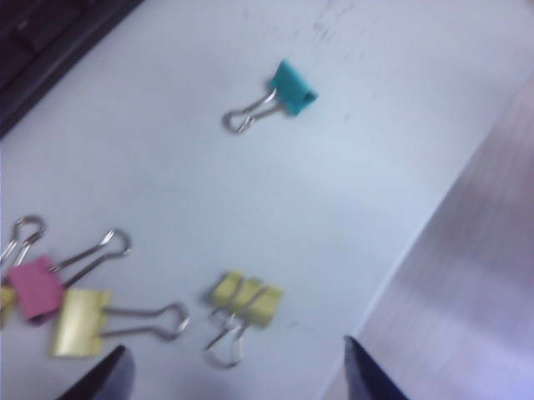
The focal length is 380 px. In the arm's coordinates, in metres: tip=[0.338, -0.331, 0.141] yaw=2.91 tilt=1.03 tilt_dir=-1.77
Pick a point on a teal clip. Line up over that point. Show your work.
Teal clip: at (293, 87)
Where the gripper would land: (257, 376)
Error right in the image: about 0.014 m
Error up in the image: about 0.137 m
Image right, in the arm's axes = (cos(yaw), sin(yaw)) = (cos(2.91), sin(2.91)) = (-0.973, 0.230)
Image up, in the arm's axes = (-sin(yaw), cos(yaw)) = (-0.230, -0.973)
Move = error right * image right + error up * image up = 0.014 * (-0.973, 0.230) + 0.137 * (-0.230, -0.973) = (-0.045, -0.130) m
Goal = tip + move = (0.338, -0.331) + (-0.045, -0.130) = (0.293, -0.461) m
Length of the move = sqrt((-0.045)^2 + (-0.130)^2) = 0.138 m
Lined up already (within 0.02 m)? 0.138 >= 0.02, so no
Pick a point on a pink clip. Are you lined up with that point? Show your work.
Pink clip: at (36, 287)
Where the gripper would land: (257, 376)
Error right in the image: about -0.090 m
Error up in the image: about 0.030 m
Image right, in the arm's axes = (cos(yaw), sin(yaw)) = (cos(2.91), sin(2.91)) = (-0.973, 0.230)
Image up, in the arm's axes = (-sin(yaw), cos(yaw)) = (-0.230, -0.973)
Move = error right * image right + error up * image up = -0.090 * (-0.973, 0.230) + 0.030 * (-0.230, -0.973) = (0.081, -0.050) m
Goal = tip + move = (0.338, -0.331) + (0.081, -0.050) = (0.419, -0.381) m
Length of the move = sqrt(0.081^2 + (-0.050)^2) = 0.095 m
Lined up (within 0.02 m)? 0.095 >= 0.02, so no
